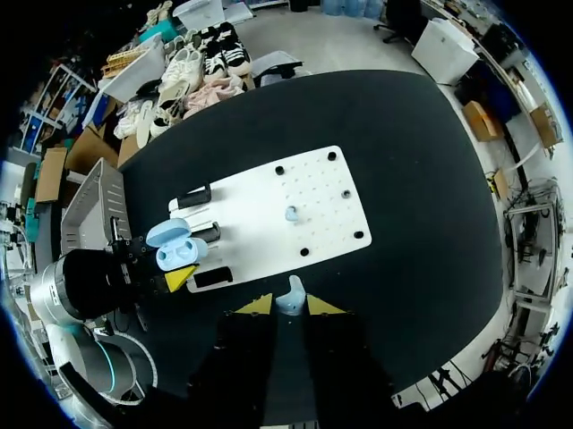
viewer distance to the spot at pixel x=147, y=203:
0.29 m.
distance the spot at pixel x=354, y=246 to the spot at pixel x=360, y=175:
0.11 m.
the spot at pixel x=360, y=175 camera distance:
0.27 m.
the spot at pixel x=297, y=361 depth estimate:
0.26 m.
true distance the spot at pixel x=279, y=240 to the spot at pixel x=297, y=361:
0.21 m.
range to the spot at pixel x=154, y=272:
0.16 m.
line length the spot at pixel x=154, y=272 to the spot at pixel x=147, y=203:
0.21 m.
